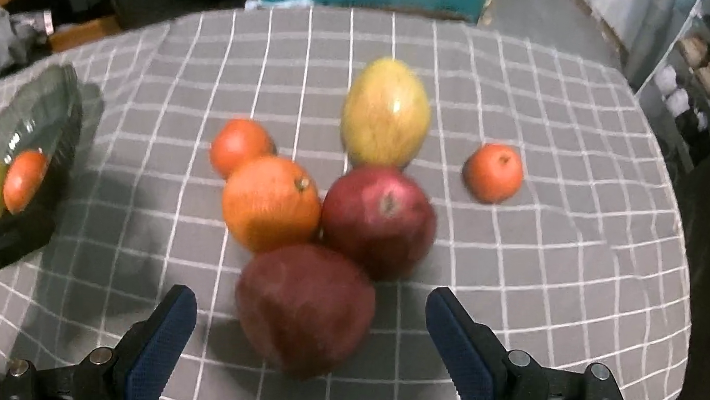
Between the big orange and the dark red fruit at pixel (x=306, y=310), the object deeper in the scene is the big orange.
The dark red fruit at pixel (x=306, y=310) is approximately 66 millimeters in width.
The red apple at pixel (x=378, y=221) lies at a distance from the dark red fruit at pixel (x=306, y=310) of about 63 millimeters.
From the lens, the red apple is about 167 millimeters away.
